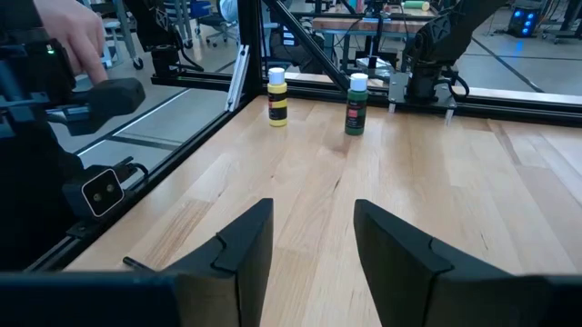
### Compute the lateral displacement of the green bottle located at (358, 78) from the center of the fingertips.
0.097m right

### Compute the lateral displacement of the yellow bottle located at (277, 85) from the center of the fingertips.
0.032m left

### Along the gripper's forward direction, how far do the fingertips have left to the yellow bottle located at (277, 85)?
0.420m

